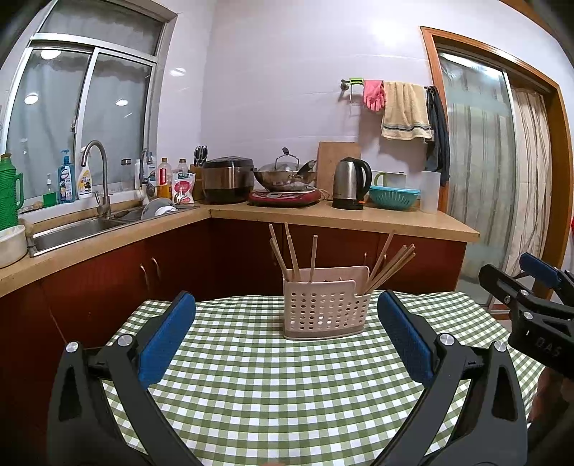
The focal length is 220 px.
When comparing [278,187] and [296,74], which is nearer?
[278,187]

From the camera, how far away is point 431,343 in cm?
6.5

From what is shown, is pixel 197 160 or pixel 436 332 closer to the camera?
pixel 436 332

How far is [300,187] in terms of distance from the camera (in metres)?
1.049

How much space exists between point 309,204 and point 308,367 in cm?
79.1

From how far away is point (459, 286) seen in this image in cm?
131.2

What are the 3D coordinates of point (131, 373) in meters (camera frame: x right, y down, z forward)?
(-0.052, 0.048, 0.049)

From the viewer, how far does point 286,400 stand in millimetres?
283

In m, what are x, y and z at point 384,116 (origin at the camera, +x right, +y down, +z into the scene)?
(0.537, -0.638, 1.025)

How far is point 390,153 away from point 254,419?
1334mm

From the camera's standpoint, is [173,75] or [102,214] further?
[173,75]

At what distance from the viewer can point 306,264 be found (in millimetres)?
866

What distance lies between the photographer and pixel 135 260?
1.969 feet

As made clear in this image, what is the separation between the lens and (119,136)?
1043mm

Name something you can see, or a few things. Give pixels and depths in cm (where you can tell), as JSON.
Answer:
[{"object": "basket", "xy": [324, 308], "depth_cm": 41.5}, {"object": "counter", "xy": [358, 219], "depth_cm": 75.6}, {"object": "sink", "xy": [71, 231]}, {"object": "kettle", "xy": [349, 183], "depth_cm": 93.3}, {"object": "dark window", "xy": [90, 118]}]

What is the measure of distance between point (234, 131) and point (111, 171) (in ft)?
2.997

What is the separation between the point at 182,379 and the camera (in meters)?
0.300

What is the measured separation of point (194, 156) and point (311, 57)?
39.66 inches
